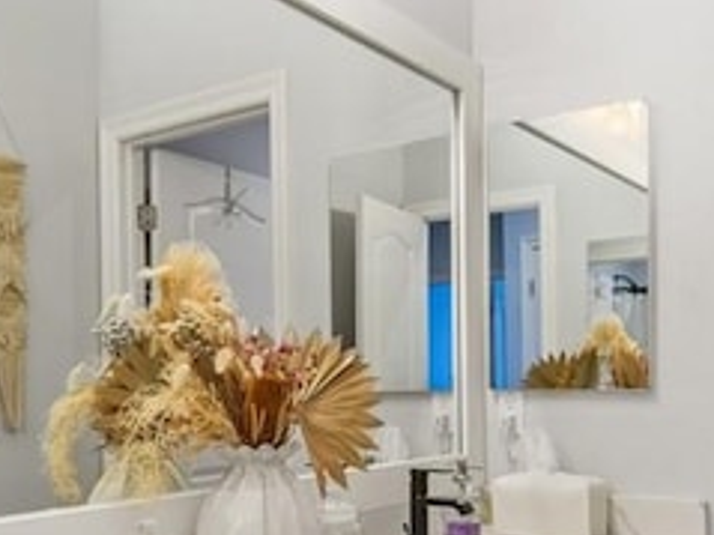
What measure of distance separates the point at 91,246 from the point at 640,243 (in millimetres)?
1267

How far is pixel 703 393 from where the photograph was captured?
2.02 meters

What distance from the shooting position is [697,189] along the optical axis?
206cm

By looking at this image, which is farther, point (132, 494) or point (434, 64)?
point (434, 64)

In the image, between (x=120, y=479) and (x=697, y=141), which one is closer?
(x=120, y=479)

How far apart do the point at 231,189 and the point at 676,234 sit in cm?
103

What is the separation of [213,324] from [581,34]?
1281 mm

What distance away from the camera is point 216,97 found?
5.47ft

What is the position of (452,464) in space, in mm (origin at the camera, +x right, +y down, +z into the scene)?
(224, 460, 2140)

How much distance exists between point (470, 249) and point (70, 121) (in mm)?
1165

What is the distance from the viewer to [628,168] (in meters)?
2.15

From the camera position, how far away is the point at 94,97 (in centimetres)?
144

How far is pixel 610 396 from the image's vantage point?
2151mm

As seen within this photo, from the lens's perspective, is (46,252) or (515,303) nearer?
(46,252)

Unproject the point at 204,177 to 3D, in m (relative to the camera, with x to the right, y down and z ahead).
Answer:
(-0.26, -0.15, 1.62)

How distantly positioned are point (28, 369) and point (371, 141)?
995 millimetres

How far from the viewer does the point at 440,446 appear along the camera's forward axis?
220cm

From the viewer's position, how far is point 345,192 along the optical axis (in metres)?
2.00

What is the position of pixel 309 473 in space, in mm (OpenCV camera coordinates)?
(-89, 392, 1754)

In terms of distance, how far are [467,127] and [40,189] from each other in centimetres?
124

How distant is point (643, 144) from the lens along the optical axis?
6.98 feet
